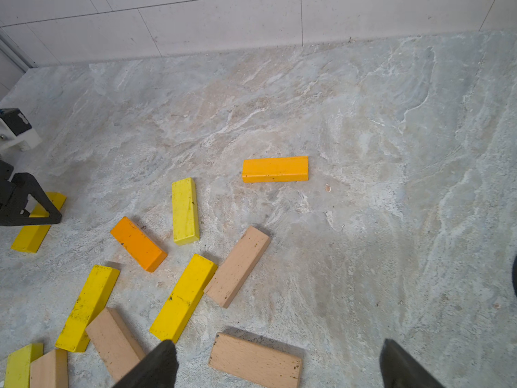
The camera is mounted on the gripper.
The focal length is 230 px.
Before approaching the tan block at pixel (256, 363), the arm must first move 1.8 centimeters left and 12.7 centimeters down.
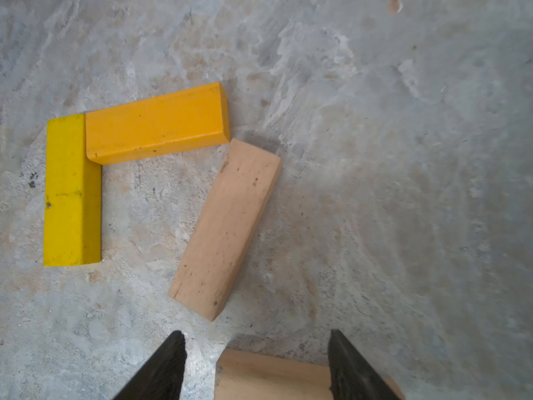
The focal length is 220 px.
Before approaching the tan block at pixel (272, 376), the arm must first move 0.9 centimeters right and 3.2 centimeters down.
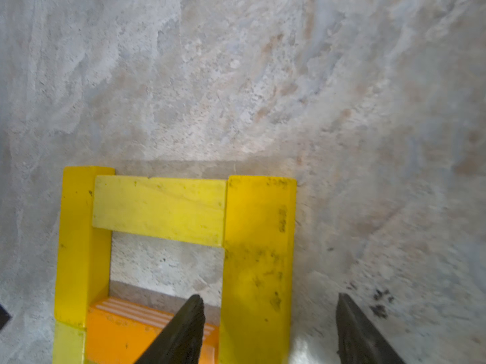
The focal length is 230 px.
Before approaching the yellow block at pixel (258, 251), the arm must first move 0.4 centimeters left and 1.4 centimeters up.
